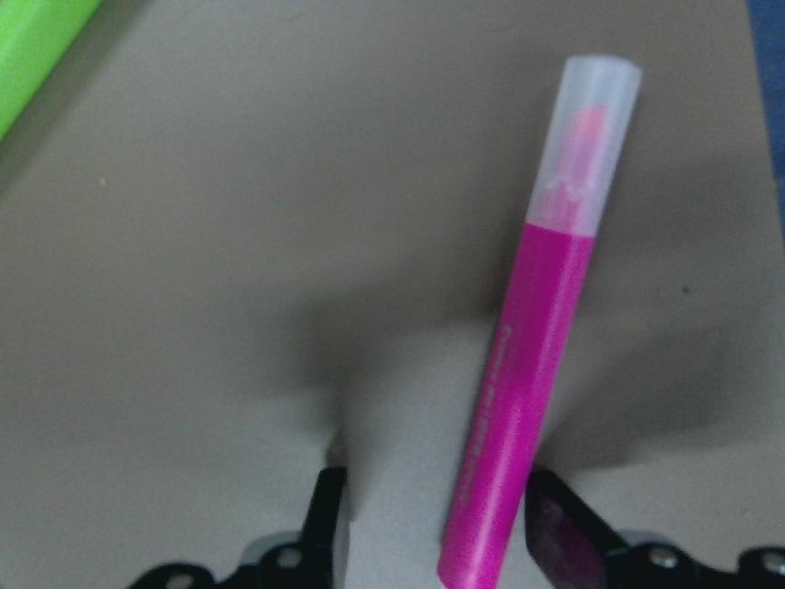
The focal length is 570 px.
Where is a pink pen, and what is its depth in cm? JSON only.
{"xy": [597, 91], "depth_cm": 11.4}
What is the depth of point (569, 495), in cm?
13.7
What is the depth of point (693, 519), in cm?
14.1
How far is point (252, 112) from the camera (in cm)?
13.3
